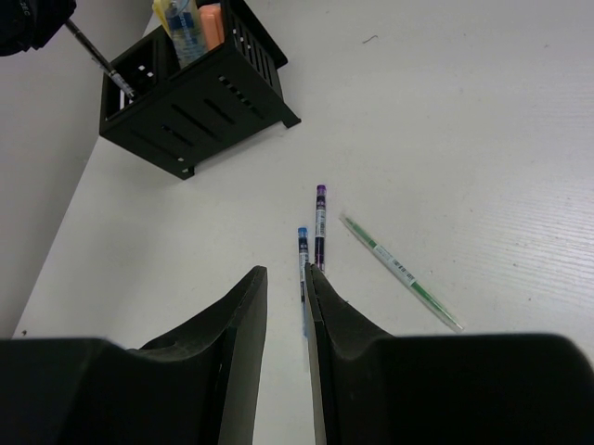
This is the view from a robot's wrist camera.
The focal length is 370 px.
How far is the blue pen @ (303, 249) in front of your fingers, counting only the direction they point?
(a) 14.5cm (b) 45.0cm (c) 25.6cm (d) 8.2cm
a
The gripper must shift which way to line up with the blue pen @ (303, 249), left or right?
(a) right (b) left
a
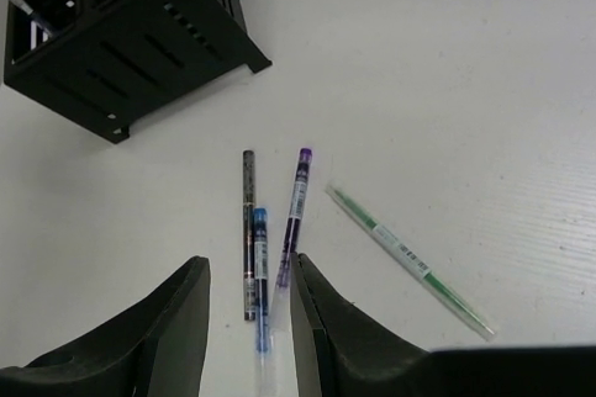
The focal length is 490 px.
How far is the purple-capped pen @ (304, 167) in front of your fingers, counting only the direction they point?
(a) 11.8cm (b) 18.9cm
b
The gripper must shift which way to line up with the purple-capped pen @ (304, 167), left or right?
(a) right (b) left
a
